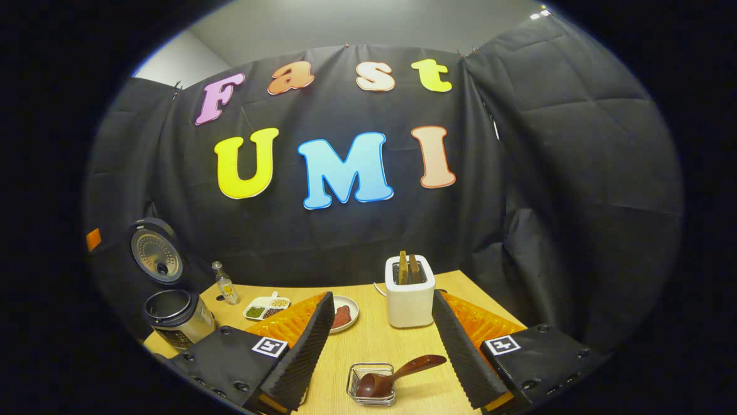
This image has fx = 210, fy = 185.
Q: Ranking the surface at (416, 163) and the surface at (360, 324) by distance from the camera, which comes out farther?
A: surface at (416, 163)
Q: Estimate depth: the surface at (249, 97). Measure in mm. Just the number.
A: 751
Q: Nearer to camera: the surface at (248, 87), or the surface at (506, 314)?
A: surface at (506, 314)
Q: What's the distance to the surface at (370, 113) from the camera position in mm? Just the number.
A: 814
Q: What's the distance from my viewpoint to the surface at (289, 111) in mm? Just the number.
A: 780
